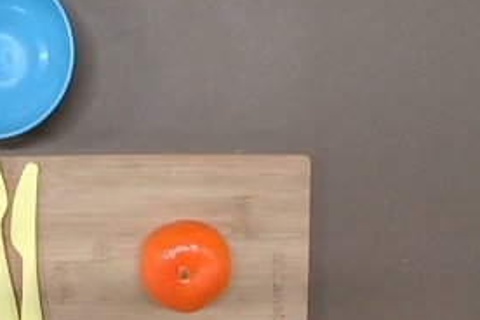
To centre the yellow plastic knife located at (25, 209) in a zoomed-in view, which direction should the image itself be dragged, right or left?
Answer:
right
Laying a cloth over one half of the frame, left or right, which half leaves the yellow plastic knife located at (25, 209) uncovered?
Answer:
right
